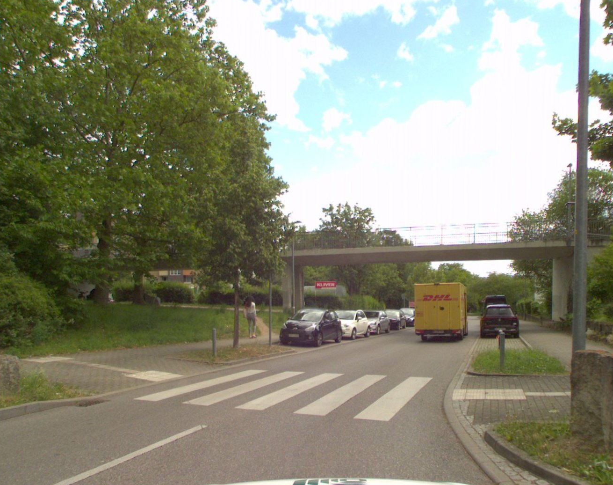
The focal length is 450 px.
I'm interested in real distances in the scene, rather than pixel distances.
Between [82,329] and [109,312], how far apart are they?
14.5 ft

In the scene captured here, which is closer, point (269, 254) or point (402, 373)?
point (402, 373)

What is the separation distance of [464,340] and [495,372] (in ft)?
40.4

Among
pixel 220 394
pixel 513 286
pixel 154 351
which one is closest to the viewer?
pixel 220 394

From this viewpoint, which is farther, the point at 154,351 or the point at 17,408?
the point at 154,351

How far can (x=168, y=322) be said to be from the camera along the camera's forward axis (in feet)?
64.3

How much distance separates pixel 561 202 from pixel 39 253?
114 ft

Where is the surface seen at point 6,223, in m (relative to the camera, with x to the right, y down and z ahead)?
(-8.66, -0.49, 13.71)

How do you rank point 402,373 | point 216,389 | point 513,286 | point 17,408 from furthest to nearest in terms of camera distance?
point 513,286 > point 402,373 > point 216,389 > point 17,408

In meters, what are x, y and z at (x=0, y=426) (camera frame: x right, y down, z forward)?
(-3.89, 2.32, 5.67)

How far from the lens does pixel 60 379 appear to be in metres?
8.70

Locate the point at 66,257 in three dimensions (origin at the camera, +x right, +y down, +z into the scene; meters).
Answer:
(-7.00, 0.49, 13.66)

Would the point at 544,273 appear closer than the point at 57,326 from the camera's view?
No

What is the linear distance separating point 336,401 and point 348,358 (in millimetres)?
6406

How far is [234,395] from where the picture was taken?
7487 millimetres

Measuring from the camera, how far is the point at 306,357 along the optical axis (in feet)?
44.9

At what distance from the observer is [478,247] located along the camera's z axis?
92.0 ft

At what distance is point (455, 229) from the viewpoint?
2865 cm

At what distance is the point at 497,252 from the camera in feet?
93.0

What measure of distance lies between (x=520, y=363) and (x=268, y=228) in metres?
8.73

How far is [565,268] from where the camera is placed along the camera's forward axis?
2943 cm

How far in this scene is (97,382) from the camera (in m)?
8.62

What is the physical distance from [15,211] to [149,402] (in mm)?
9671
